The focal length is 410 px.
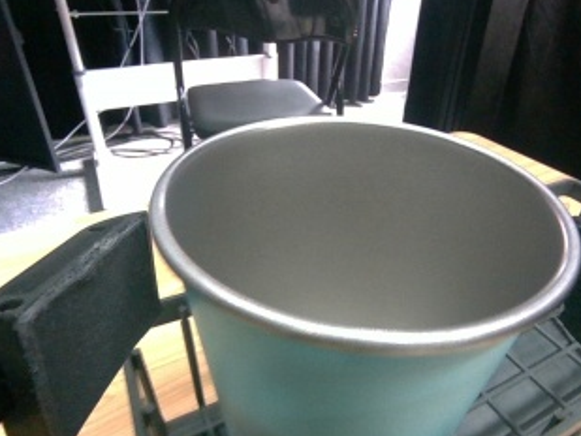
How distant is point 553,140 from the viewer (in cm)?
122.3

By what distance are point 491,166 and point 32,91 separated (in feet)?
4.985

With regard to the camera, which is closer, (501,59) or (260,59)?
(501,59)

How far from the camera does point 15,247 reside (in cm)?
32.9

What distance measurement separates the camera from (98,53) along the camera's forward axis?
1695 mm

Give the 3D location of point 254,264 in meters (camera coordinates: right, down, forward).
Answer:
(-0.010, 0.013, 0.116)

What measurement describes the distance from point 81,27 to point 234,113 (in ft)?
3.298

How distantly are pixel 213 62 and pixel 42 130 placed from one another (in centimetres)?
66.5

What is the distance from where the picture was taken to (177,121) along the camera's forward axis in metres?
2.074

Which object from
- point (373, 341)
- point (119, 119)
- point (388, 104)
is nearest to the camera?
point (373, 341)

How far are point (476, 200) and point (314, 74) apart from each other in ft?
7.012

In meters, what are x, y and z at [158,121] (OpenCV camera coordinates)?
(-0.630, -0.467, 2.004)

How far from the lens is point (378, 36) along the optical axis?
2.155 meters

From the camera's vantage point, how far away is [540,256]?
0.240ft

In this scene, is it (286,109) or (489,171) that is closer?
(489,171)

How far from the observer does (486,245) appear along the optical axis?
105 mm

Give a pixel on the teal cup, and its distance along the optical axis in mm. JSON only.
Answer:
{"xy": [360, 292], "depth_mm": 141}

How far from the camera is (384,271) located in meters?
0.135
